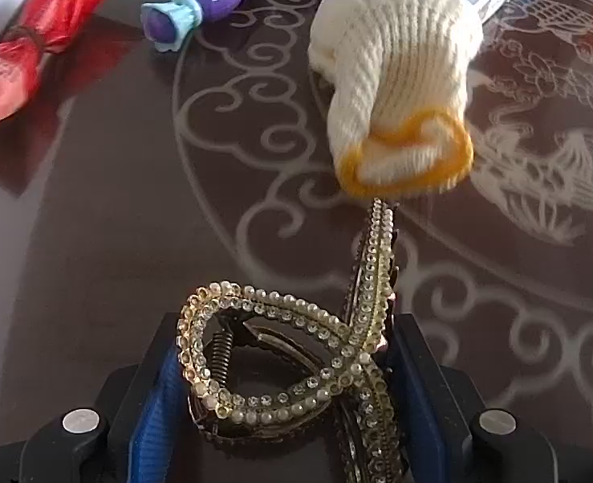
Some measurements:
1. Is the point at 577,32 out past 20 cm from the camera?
Yes
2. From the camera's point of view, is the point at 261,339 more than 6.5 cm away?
Yes
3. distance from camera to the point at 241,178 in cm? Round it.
16
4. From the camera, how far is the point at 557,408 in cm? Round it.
12
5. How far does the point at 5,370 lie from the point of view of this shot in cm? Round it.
12
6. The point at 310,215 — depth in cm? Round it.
16
